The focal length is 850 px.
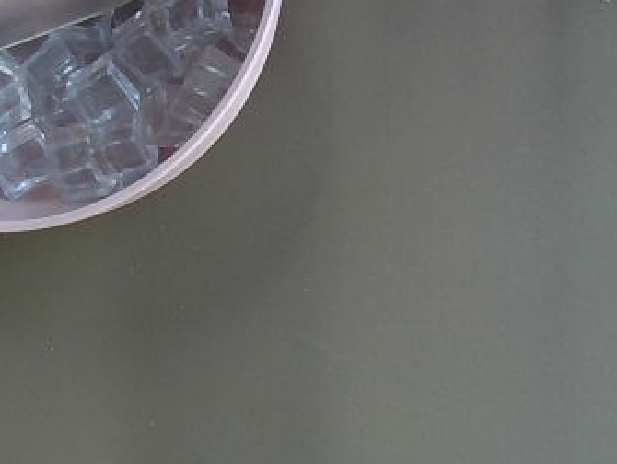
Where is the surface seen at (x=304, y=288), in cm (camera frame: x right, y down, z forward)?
(-0.2, 2.5, 37.5)

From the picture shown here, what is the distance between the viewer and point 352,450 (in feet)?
1.207

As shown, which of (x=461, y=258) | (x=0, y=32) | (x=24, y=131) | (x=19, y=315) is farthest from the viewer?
(x=19, y=315)

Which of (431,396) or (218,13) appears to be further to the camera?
(431,396)

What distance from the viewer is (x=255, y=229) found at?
37.9 cm

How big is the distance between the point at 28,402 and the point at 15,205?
0.349 ft

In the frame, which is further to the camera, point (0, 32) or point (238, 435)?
point (238, 435)

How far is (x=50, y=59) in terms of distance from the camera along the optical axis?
336mm

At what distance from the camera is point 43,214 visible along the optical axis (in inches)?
12.12

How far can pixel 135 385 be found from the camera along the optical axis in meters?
0.383

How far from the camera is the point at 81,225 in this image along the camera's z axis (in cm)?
39.1

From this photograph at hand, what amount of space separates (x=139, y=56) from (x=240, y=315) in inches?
4.73

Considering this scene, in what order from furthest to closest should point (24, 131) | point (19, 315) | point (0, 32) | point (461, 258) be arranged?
1. point (19, 315)
2. point (461, 258)
3. point (24, 131)
4. point (0, 32)

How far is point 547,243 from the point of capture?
1.184 feet

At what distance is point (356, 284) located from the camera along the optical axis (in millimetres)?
372

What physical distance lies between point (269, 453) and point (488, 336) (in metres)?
0.109

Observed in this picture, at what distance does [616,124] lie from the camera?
36.0 cm

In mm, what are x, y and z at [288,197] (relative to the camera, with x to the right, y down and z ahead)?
(-9, -15, 378)

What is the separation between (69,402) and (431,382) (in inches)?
6.50

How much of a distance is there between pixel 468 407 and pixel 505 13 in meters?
0.169

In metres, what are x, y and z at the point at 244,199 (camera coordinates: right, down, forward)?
(-0.029, -0.014, 0.381)

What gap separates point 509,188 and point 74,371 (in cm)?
21.1
